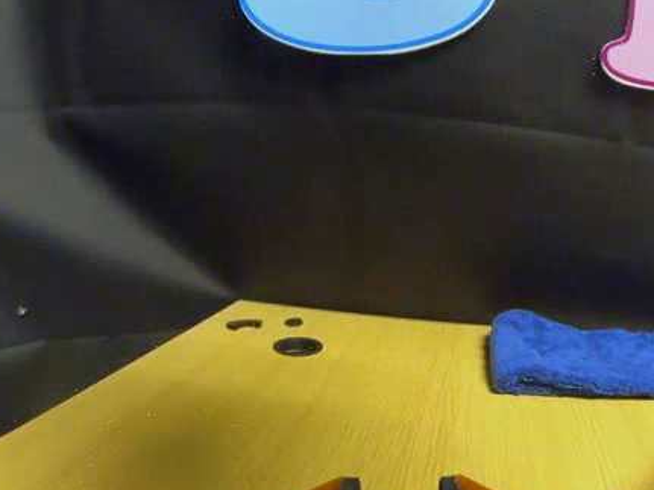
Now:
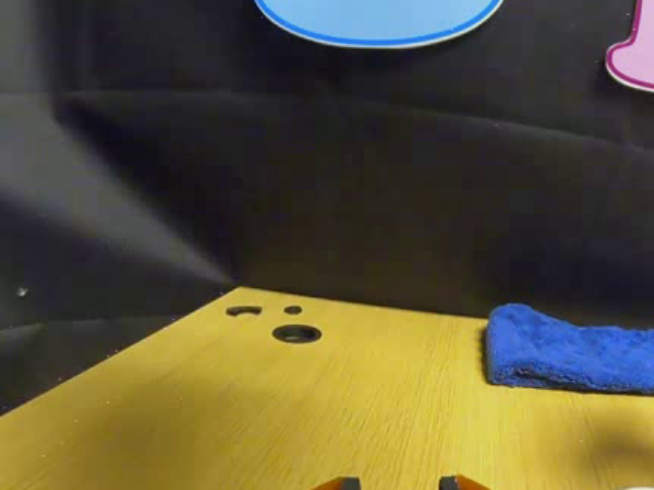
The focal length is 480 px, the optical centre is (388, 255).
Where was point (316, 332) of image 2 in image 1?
[317, 345]
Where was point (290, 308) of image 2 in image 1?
[291, 321]
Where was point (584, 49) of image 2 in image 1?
[579, 48]
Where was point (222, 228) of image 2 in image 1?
[220, 242]
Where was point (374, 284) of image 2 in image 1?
[375, 293]
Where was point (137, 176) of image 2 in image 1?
[132, 191]
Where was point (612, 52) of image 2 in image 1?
[607, 50]
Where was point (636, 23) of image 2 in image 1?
[630, 20]
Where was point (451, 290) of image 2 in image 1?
[453, 297]
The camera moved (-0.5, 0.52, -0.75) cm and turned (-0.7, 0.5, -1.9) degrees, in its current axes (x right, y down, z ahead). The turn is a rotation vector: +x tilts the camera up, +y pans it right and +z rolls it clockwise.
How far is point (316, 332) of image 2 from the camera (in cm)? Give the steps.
In image 1: (317, 345)
Lens distortion: too large to triangulate
Depth ≈ 56.1 cm
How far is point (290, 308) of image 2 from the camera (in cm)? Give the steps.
In image 1: (291, 321)
Lens distortion: too large to triangulate
Depth ≈ 62.6 cm
